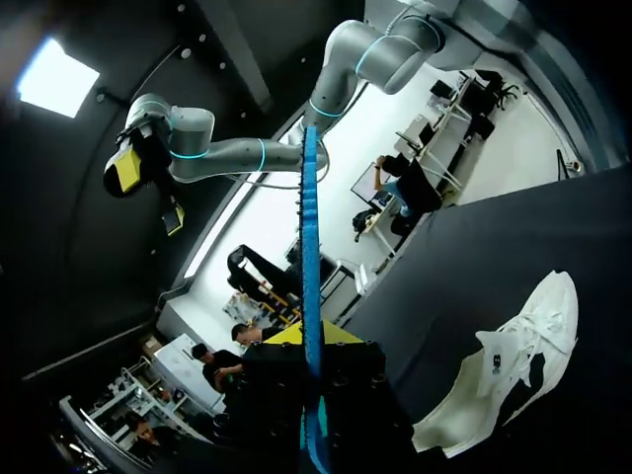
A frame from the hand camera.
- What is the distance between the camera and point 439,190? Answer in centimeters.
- 301.2 centimeters
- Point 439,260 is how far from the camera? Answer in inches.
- 21.9 inches
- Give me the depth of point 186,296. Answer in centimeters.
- 346.8 centimeters
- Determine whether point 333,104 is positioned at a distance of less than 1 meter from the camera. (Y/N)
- Y
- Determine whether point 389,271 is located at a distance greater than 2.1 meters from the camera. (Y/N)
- N
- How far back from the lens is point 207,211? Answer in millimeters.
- 3046 millimeters
